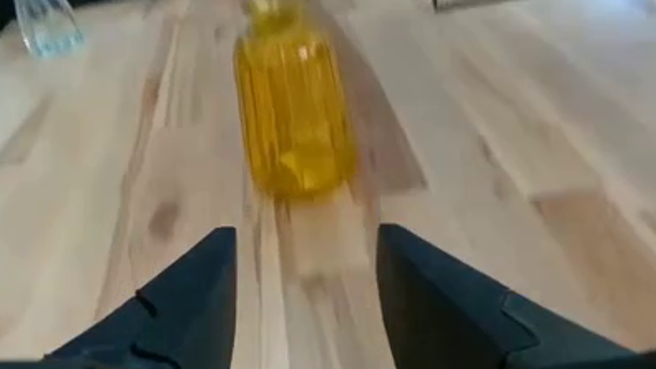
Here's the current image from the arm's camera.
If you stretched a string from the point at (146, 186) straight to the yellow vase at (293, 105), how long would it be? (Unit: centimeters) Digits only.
12.2
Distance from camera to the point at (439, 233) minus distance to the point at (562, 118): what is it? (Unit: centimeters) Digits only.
-6.8
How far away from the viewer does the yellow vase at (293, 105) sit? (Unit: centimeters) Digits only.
28.0
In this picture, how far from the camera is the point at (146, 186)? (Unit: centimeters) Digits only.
33.8
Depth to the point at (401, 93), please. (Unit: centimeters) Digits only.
39.7
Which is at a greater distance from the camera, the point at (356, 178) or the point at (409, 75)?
point at (409, 75)
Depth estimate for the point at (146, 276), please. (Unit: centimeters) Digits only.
27.8
